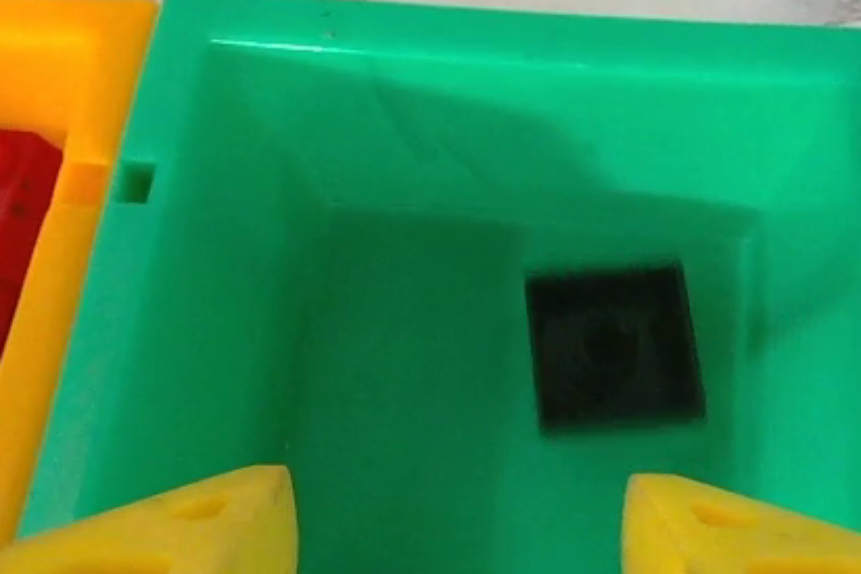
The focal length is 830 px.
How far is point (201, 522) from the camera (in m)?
0.076
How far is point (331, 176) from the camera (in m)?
0.182
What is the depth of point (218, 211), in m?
0.142
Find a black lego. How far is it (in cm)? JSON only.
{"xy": [615, 347], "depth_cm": 17.0}
